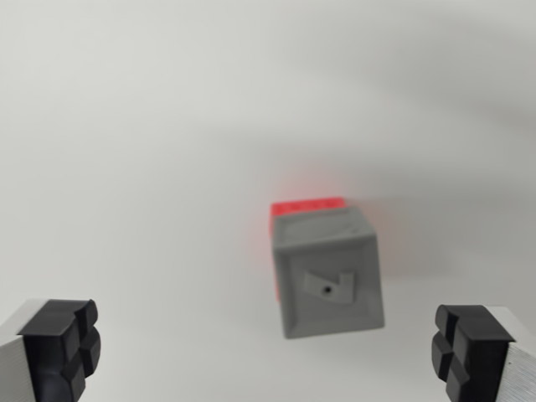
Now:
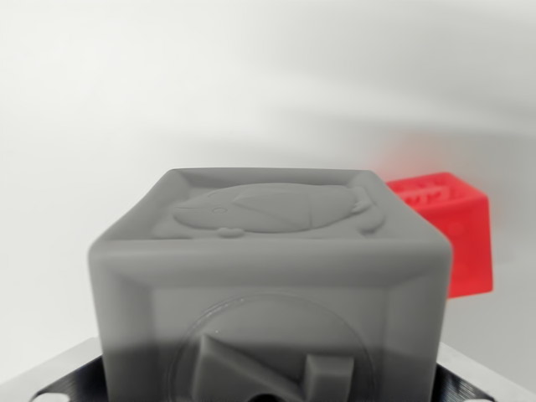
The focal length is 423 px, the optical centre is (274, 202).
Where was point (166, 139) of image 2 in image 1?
[111, 150]
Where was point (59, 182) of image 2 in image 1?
[19, 179]
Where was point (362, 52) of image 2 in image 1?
[274, 95]
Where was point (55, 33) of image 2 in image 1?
[26, 57]
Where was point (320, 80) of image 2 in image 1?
[240, 115]
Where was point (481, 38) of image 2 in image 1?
[369, 93]
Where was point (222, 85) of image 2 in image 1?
[160, 111]
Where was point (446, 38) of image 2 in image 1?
[341, 91]
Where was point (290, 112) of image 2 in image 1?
[215, 138]
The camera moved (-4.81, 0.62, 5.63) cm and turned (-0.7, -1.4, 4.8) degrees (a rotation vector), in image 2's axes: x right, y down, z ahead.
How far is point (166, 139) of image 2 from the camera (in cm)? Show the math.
Match in image 1: (111, 150)
Lens distortion: small
Without the rotation = (111, 150) rotated by (0.7, 1.4, -4.8) degrees = (119, 159)
Shift in x = 119 − 166 = -47 px
Pixels from centre = 119 − 274 = -155 px
Depth = (focal length × move right − pixels from centre × move ahead) ÷ shift = (423 × (-4.81) − (-155) × 5.63) ÷ (-47) = (-2034.63 − (-872.65)) ÷ (-47) = -1161.98 ÷ (-47) = 24.7 cm
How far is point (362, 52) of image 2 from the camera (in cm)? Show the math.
Match in image 1: (274, 95)
Lens distortion: small
Without the rotation = (274, 95) rotated by (0.7, 1.4, -4.8) degrees = (275, 89)
Shift in x = 275 − 362 = -87 px
Pixels from centre = 275 − 274 = 1 px
Depth = (focal length × move right − pixels from centre × move ahead) ÷ shift = (423 × (-4.81) − 1 × 5.63) ÷ (-87) = (-2034.63 − 5.63) ÷ (-87) = -2040.26 ÷ (-87) = 23.5 cm
